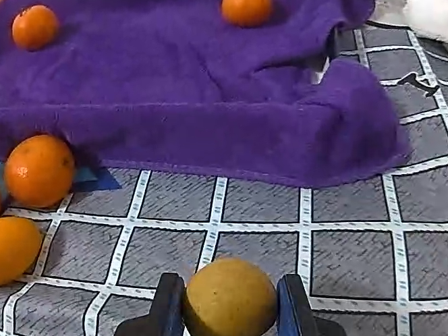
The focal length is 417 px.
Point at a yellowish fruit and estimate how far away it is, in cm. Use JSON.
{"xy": [231, 306], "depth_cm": 10.8}
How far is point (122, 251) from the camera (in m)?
0.190
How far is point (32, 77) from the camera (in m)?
0.301
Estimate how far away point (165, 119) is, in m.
0.203
